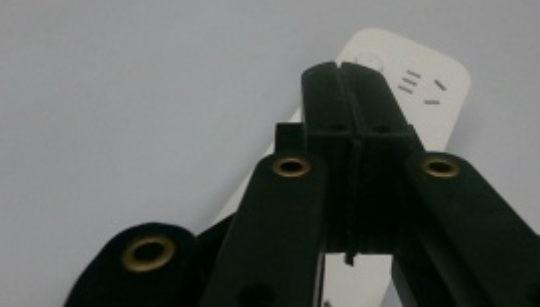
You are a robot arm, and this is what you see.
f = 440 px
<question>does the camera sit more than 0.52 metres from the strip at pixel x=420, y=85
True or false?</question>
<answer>false</answer>
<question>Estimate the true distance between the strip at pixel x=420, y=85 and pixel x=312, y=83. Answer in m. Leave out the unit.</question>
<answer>0.131</answer>
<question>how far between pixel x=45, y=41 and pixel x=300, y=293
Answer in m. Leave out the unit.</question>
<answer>0.271</answer>
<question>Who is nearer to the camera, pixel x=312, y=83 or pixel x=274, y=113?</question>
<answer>pixel x=312, y=83</answer>
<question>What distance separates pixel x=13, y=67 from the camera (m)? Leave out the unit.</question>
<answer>0.257</answer>
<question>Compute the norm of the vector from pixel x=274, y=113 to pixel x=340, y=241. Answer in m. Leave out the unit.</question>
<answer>0.159</answer>
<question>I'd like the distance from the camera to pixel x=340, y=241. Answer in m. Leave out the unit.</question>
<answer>0.089</answer>
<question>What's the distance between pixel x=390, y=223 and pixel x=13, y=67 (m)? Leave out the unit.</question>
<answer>0.250</answer>
